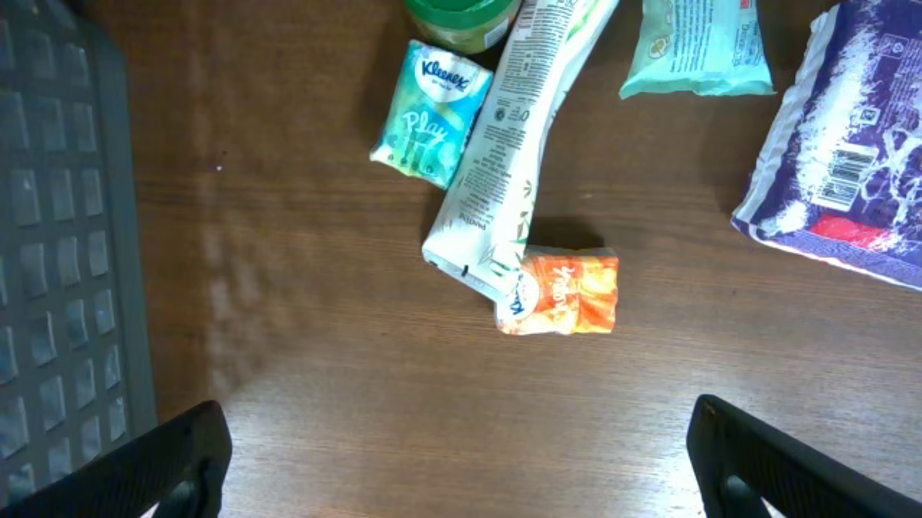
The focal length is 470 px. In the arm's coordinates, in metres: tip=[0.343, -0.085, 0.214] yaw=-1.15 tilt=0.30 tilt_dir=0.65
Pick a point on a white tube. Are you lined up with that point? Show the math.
White tube: at (479, 235)
Going straight down, the gripper lands at: (483, 266)
Gap right in the picture: about -0.003 m
Gap up in the picture: about 0.019 m
Picture right, in the arm's axes = (cos(yaw), sin(yaw)) = (cos(-1.15), sin(-1.15)) = (0.408, -0.913)
Picture up, in the arm's axes = (-sin(yaw), cos(yaw)) = (0.913, 0.408)
Move = gap right * picture right + gap up * picture up = -0.003 * (0.408, -0.913) + 0.019 * (0.913, 0.408) = (0.016, 0.010) m
New position = tip + move = (0.343, -0.085) + (0.016, 0.010) = (0.359, -0.075) m
Distance to move = sqrt(0.016^2 + 0.010^2) = 0.019 m
Lined up (within 0.02 m)? 0.019 < 0.02, so yes
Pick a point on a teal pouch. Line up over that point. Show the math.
Teal pouch: at (699, 55)
Going straight down, the gripper lands at: (483, 266)
Gap right in the picture: about 0.112 m
Gap up in the picture: about 0.118 m
Picture right, in the arm's axes = (cos(yaw), sin(yaw)) = (cos(-1.15), sin(-1.15)) = (0.408, -0.913)
Picture up, in the arm's axes = (-sin(yaw), cos(yaw)) = (0.913, 0.408)
Move = gap right * picture right + gap up * picture up = 0.112 * (0.408, -0.913) + 0.118 * (0.913, 0.408) = (0.153, -0.054) m
New position = tip + move = (0.343, -0.085) + (0.153, -0.054) = (0.496, -0.139) m
Distance to move = sqrt(0.153^2 + (-0.054)^2) = 0.162 m
Already lined up (within 0.02 m)? 0.162 >= 0.02, so no
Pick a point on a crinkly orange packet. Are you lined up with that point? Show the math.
Crinkly orange packet: at (562, 302)
Going straight down, the gripper lands at: (483, 266)
Gap right in the picture: about 0.050 m
Gap up in the picture: about -0.025 m
Picture right, in the arm's axes = (cos(yaw), sin(yaw)) = (cos(-1.15), sin(-1.15)) = (0.408, -0.913)
Picture up, in the arm's axes = (-sin(yaw), cos(yaw)) = (0.913, 0.408)
Move = gap right * picture right + gap up * picture up = 0.050 * (0.408, -0.913) + (-0.025) * (0.913, 0.408) = (-0.002, -0.056) m
New position = tip + move = (0.343, -0.085) + (-0.002, -0.056) = (0.341, -0.141) m
Distance to move = sqrt((-0.002)^2 + (-0.056)^2) = 0.056 m
Lined up (within 0.02 m)? 0.056 >= 0.02, so no
